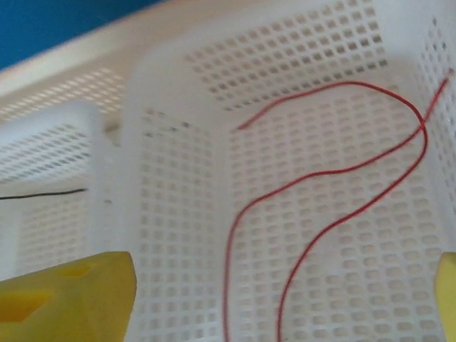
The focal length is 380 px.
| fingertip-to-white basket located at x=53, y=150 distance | 37.5 cm |
